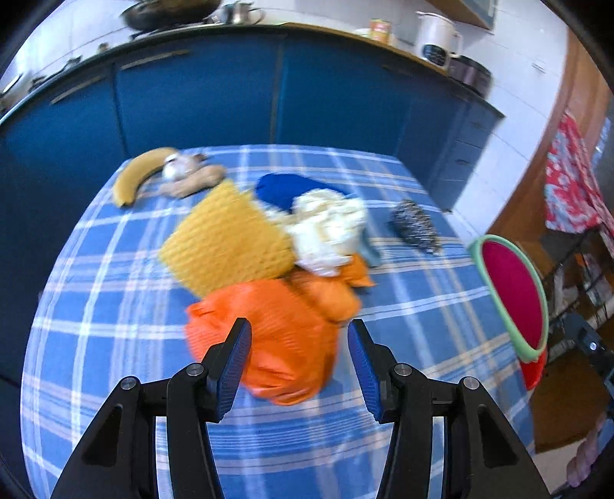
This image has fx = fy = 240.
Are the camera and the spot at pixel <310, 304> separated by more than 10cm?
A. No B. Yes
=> B
